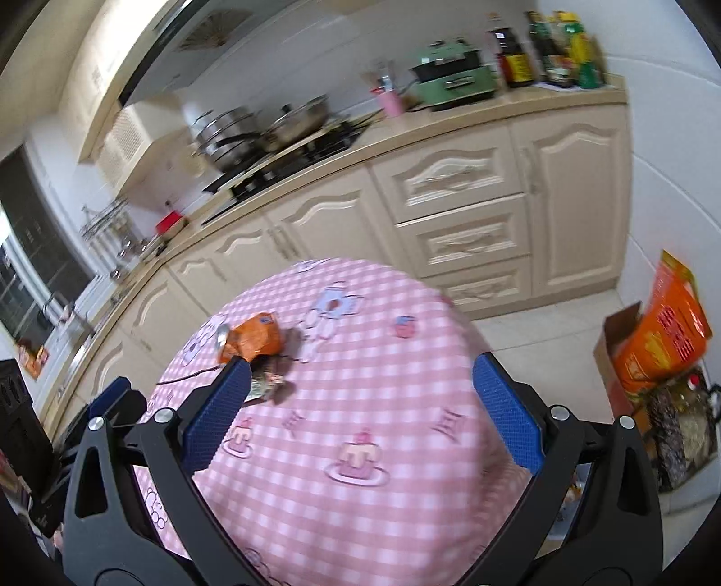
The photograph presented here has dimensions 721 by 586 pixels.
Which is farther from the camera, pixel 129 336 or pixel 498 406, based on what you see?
pixel 129 336

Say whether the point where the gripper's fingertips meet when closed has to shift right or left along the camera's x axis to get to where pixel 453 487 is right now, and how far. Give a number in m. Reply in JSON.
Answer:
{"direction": "right", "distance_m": 0.061}

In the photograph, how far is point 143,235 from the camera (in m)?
1.562

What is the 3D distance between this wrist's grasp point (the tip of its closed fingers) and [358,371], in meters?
0.149

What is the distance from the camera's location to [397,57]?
0.892 metres

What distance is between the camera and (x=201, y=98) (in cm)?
111.4

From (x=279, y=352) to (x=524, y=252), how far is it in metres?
0.797

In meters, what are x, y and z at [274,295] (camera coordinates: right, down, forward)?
(-0.152, 0.029, 0.465)

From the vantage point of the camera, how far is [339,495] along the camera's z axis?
17.2cm

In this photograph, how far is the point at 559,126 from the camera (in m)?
0.509

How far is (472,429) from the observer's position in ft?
0.574

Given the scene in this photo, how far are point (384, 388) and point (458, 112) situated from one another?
0.697 m

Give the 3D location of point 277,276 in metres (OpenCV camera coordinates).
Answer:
(-0.160, -0.002, 0.511)

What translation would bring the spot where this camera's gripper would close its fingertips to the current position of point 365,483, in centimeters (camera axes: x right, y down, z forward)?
(0.1, 12.3, 4.4)

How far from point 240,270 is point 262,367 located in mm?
906

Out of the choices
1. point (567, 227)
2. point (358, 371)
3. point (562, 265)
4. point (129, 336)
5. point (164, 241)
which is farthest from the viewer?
point (164, 241)

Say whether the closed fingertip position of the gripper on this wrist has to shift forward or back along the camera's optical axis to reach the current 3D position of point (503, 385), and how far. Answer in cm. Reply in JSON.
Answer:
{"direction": "back", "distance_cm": 4.4}

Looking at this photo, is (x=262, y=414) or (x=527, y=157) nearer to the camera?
(x=262, y=414)

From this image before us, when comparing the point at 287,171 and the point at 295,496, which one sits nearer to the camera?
the point at 295,496

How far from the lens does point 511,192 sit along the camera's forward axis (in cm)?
67.6

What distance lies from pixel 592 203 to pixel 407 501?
0.900 meters

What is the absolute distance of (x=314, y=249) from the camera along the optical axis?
3.138 feet

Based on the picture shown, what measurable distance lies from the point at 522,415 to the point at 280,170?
106.3 centimetres

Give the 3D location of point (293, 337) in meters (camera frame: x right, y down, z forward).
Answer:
(-0.091, 0.078, 0.354)

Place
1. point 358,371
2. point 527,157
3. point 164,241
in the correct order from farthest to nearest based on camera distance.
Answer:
point 164,241 → point 527,157 → point 358,371

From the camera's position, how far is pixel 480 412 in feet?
0.613

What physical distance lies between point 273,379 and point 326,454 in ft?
0.363
